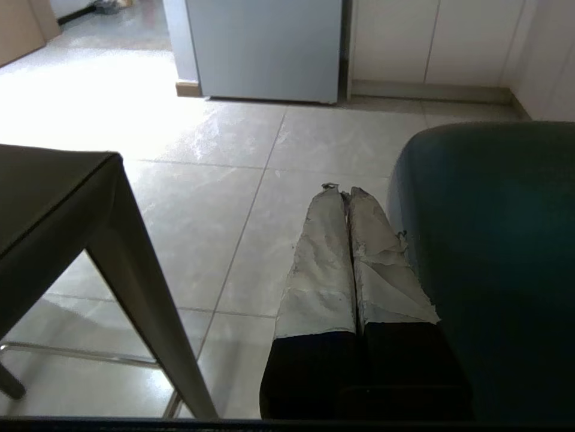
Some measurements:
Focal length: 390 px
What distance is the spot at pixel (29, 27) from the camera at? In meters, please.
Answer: approximately 2.349 meters
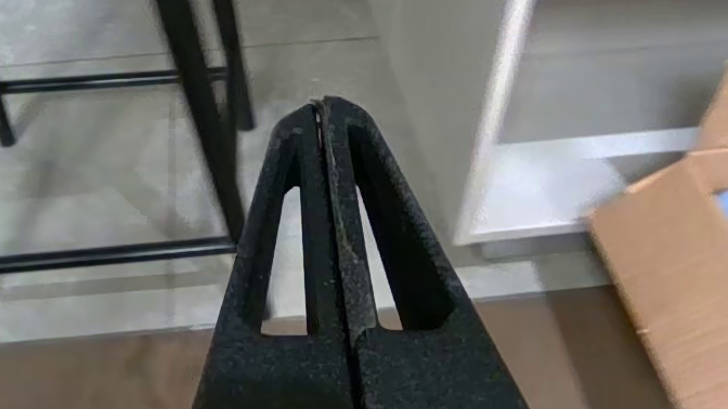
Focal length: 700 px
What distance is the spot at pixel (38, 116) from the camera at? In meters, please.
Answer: approximately 1.121 meters
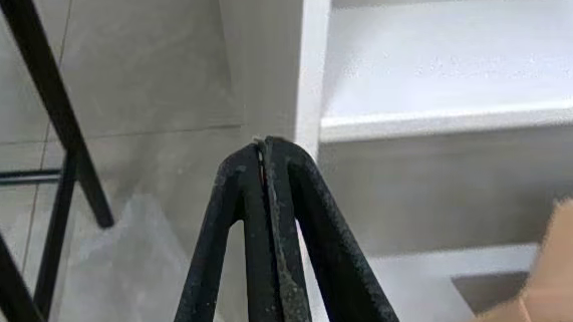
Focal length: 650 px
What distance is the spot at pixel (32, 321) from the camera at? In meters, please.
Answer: approximately 0.624 meters
